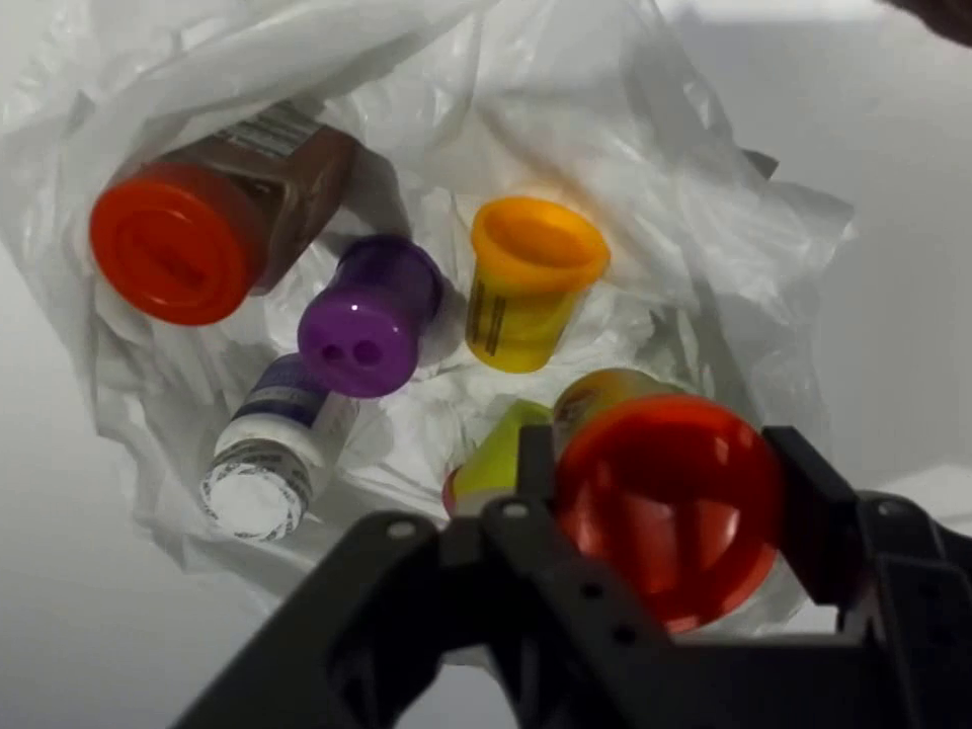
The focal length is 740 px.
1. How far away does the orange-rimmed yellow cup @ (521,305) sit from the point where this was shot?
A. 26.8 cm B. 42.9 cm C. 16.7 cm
A.
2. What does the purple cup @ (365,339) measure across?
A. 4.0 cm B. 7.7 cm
A.
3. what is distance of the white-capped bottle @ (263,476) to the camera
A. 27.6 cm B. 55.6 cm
A.
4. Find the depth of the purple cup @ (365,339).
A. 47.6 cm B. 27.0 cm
B.
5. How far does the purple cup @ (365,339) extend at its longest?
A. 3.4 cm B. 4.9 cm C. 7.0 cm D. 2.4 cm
C.
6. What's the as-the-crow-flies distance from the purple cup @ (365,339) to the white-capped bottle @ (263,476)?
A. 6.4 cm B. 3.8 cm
A.
